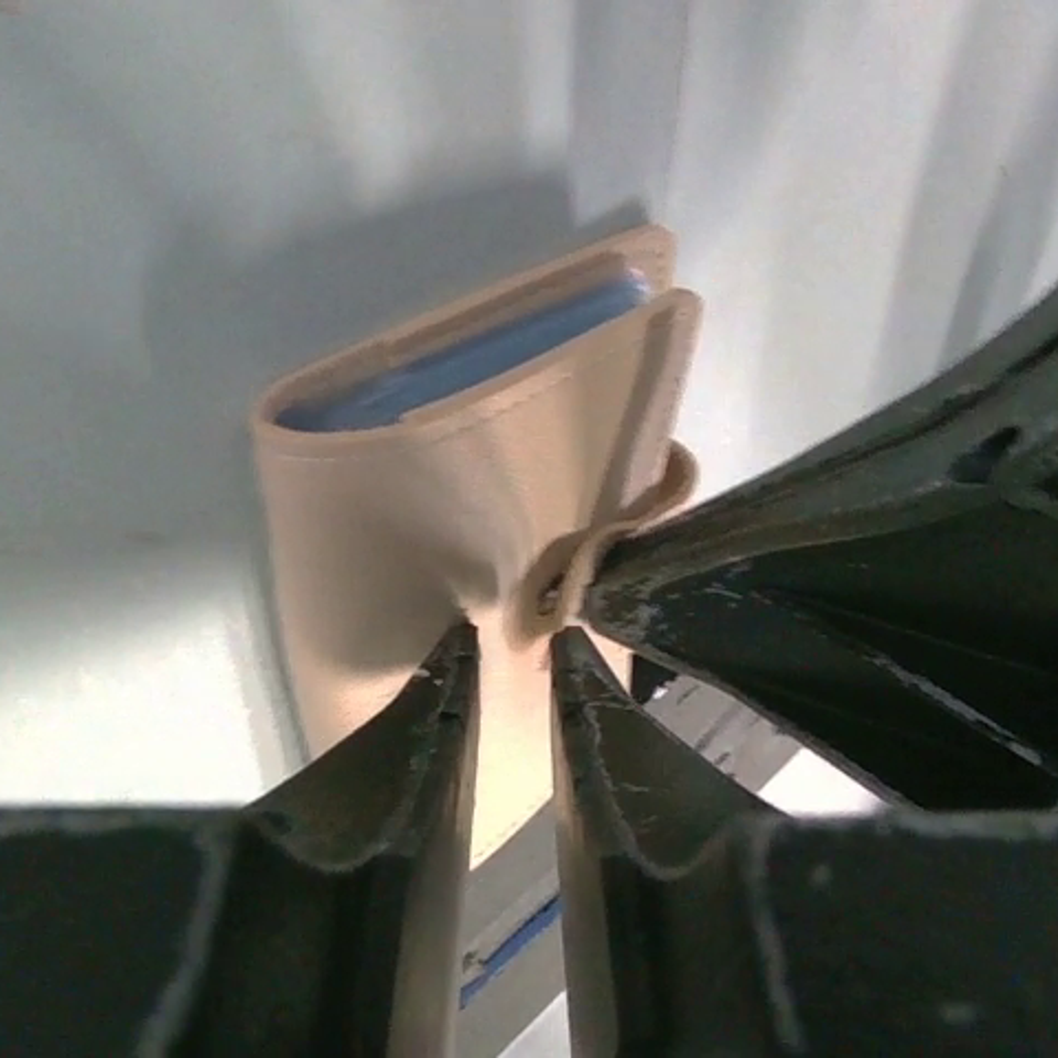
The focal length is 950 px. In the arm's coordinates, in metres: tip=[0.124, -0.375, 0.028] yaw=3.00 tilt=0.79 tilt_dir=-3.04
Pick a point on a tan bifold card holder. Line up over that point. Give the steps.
Tan bifold card holder: pixel (450, 508)
Spot straight below the gripper: (479, 625)
Error right in the picture ≈ -0.004 m
Error up in the picture ≈ 0.027 m
Picture right, in the arm's axes = (cos(yaw), sin(yaw)) = (cos(3.00), sin(3.00)) = (-0.990, 0.141)
Picture up, in the arm's axes = (-sin(yaw), cos(yaw)) = (-0.141, -0.990)
Move = error right * picture right + error up * picture up = -0.004 * (-0.990, 0.141) + 0.027 * (-0.141, -0.990) = (0.000, -0.027) m
Target = tip + move = (0.124, -0.375) + (0.000, -0.027) = (0.124, -0.402) m
Length of the move = sqrt(0.000^2 + (-0.027)^2) = 0.027 m
Lined up to begin with (within 0.02 m)? 0.027 >= 0.02, so no
